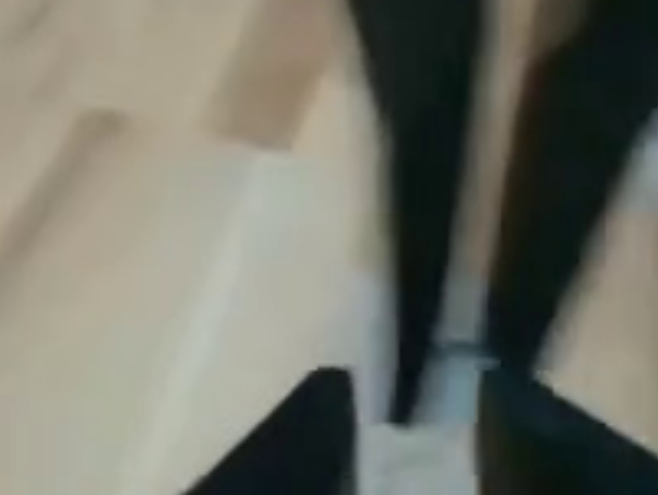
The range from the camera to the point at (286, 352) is 37.1 cm.
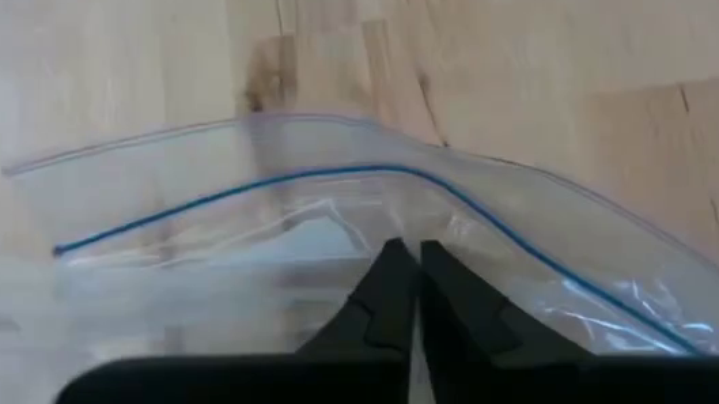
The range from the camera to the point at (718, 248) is 7.9 cm.
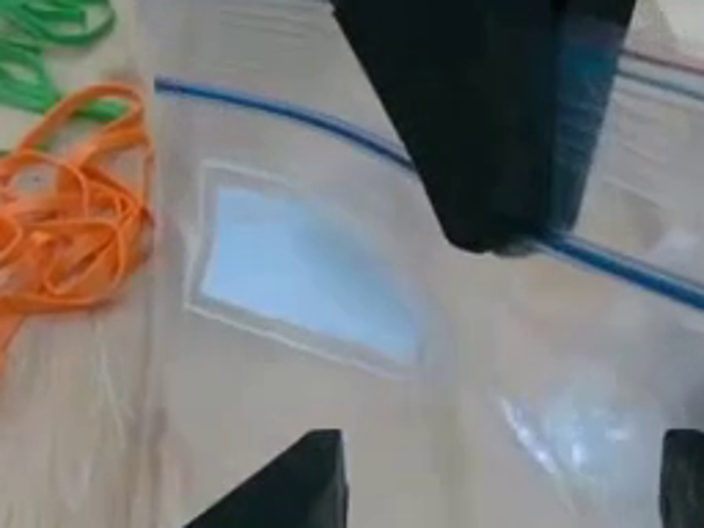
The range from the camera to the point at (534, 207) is 9.6 cm.
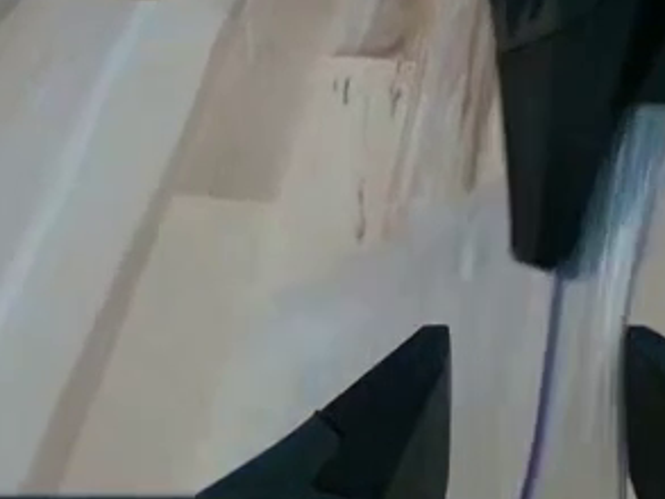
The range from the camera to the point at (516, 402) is 24.8 cm.
